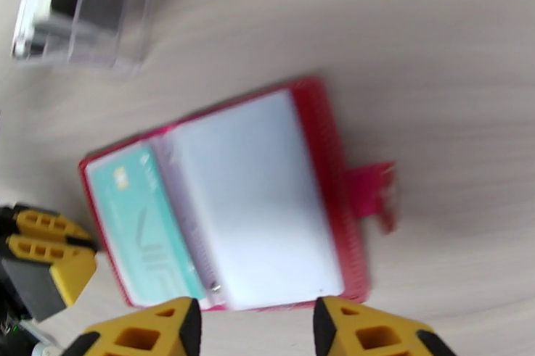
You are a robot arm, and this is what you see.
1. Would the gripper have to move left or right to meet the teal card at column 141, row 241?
left
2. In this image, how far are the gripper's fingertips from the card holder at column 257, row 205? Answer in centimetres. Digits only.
5.1
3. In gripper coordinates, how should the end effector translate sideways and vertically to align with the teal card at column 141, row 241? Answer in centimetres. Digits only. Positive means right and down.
-6.9, 2.6
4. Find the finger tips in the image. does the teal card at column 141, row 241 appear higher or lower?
higher
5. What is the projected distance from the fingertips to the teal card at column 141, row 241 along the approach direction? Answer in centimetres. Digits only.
6.1
